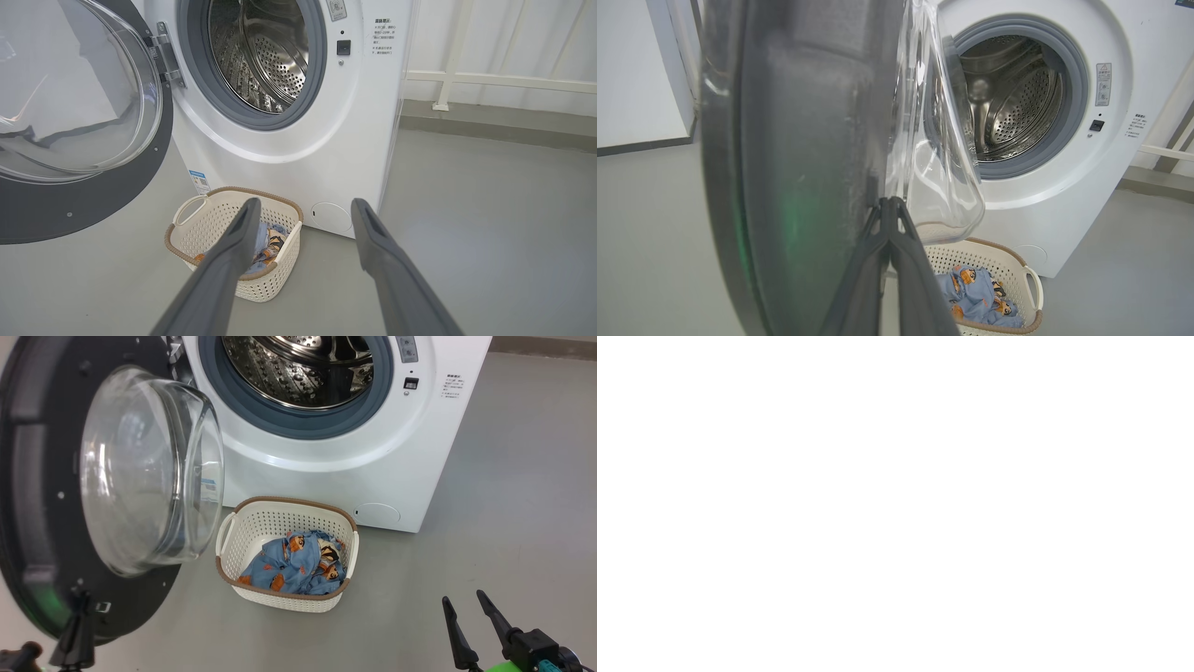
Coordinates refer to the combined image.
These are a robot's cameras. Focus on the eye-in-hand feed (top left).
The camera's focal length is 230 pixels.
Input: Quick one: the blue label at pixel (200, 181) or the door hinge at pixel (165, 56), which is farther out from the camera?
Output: the blue label
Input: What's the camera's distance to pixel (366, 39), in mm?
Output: 316 mm
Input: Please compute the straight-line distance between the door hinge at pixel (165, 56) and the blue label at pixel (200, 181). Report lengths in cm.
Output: 35.6 cm
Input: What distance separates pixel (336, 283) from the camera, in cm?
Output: 49.3 cm
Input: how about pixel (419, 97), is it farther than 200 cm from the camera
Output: no
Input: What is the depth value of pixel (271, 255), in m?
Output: 0.481 m
